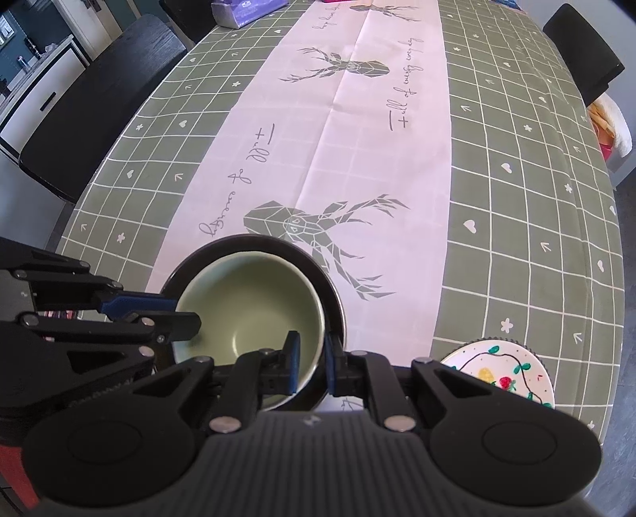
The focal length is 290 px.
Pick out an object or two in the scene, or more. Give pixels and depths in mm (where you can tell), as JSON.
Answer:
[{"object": "dark bench", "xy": [95, 103], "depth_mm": 372}, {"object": "pale green bowl", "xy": [253, 310], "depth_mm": 174}, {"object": "wider dark-rimmed dish", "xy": [253, 238], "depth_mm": 178}, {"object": "chair", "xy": [585, 60]}, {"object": "small white plate", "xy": [500, 374], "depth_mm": 203}]

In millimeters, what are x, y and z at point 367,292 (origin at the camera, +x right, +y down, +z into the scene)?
(49, 22, 264)

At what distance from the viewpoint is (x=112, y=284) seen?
0.14m

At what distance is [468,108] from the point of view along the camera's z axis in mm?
327

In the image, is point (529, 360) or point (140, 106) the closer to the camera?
point (529, 360)

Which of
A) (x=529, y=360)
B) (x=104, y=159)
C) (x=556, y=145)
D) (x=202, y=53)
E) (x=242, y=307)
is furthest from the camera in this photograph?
(x=202, y=53)

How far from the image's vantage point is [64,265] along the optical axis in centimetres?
12.4

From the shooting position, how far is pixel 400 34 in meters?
0.41

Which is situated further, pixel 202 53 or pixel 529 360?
pixel 202 53

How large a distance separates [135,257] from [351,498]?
35.3cm

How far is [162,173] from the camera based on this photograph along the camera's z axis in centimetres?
34.8

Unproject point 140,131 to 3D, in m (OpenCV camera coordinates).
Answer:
(-0.282, -0.222, 0.390)

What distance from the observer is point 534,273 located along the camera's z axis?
9.70 inches

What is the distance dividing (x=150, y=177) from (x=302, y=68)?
11.01 inches

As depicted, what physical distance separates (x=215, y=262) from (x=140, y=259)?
0.21 meters

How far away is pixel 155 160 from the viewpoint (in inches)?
14.12

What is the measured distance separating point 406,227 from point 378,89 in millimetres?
219

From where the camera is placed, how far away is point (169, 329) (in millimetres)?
146
